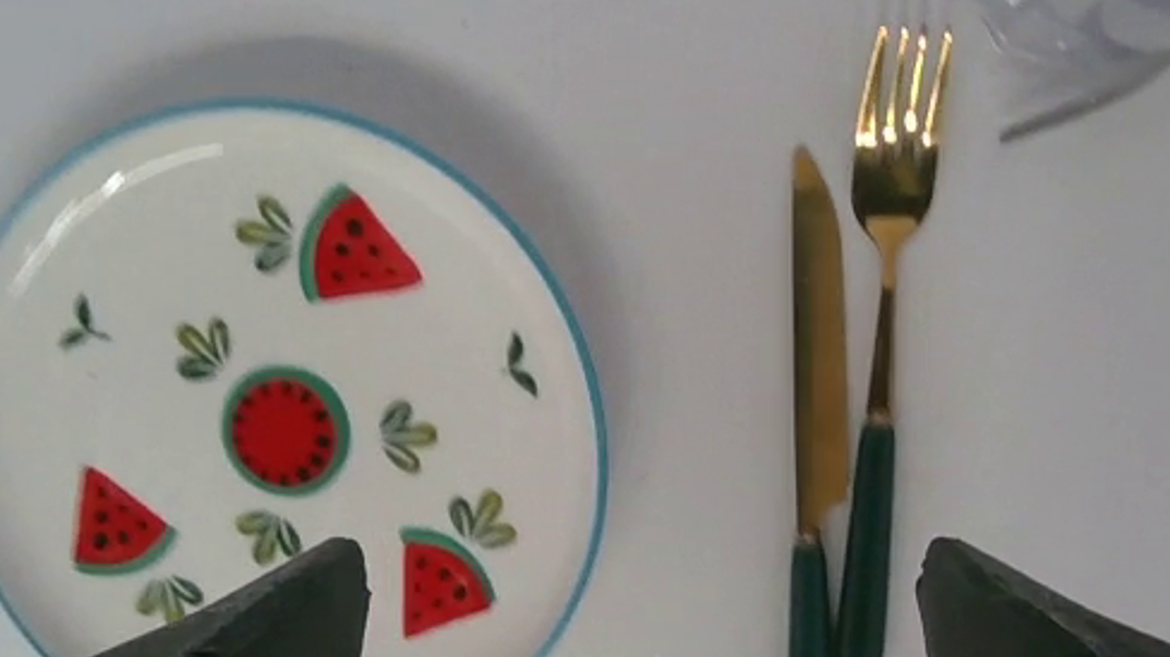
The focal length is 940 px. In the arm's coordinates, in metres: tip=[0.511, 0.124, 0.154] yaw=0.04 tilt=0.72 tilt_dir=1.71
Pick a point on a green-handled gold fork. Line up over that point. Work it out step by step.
Green-handled gold fork: pixel (902, 123)
Where the gripper would land: (682, 423)
Gap right in the image ≈ 0.063 m
Gap up in the image ≈ 0.089 m
Image right, in the arm's axes = (cos(yaw), sin(yaw)) = (cos(0.04), sin(0.04)) = (0.999, 0.040)
Image up, in the arm's axes = (-sin(yaw), cos(yaw)) = (-0.040, 0.999)
Move = gap right × image right + gap up × image up = 0.063 × (0.999, 0.040) + 0.089 × (-0.040, 0.999) = (0.059, 0.091) m
Goal = tip + move = (0.511, 0.124) + (0.059, 0.091) = (0.570, 0.215) m
Distance to move = √(0.059² + 0.091²) = 0.108 m
Lined up to begin with (within 0.02 m)? 0.108 ≥ 0.02, so no
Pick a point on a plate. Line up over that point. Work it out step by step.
Plate: pixel (252, 334)
Where the gripper would land: (682, 423)
Gap right in the image ≈ -0.132 m
Gap up in the image ≈ 0.027 m
Image right, in the arm's axes = (cos(yaw), sin(yaw)) = (cos(0.04), sin(0.04)) = (0.999, 0.040)
Image up, in the arm's axes = (-sin(yaw), cos(yaw)) = (-0.040, 0.999)
Move = gap right × image right + gap up × image up = -0.132 × (0.999, 0.040) + 0.027 × (-0.040, 0.999) = (-0.133, 0.022) m
Goal = tip + move = (0.511, 0.124) + (-0.133, 0.022) = (0.378, 0.146) m
Distance to move = √((-0.133)² + 0.022²) = 0.135 m
Lined up to begin with (within 0.02 m)? 0.135 ≥ 0.02, so no
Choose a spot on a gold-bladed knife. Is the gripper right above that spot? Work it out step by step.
Gold-bladed knife: pixel (818, 243)
Where the gripper would land: (682, 423)
Gap right in the image ≈ 0.040 m
Gap up in the image ≈ 0.054 m
Image right, in the arm's axes = (cos(yaw), sin(yaw)) = (cos(0.04), sin(0.04)) = (0.999, 0.040)
Image up, in the arm's axes = (-sin(yaw), cos(yaw)) = (-0.040, 0.999)
Move = gap right × image right + gap up × image up = 0.040 × (0.999, 0.040) + 0.054 × (-0.040, 0.999) = (0.038, 0.056) m
Goal = tip + move = (0.511, 0.124) + (0.038, 0.056) = (0.549, 0.180) m
Distance to move = √(0.038² + 0.056²) = 0.068 m
Lined up (within 0.02 m)? 0.068 ≥ 0.02, so no
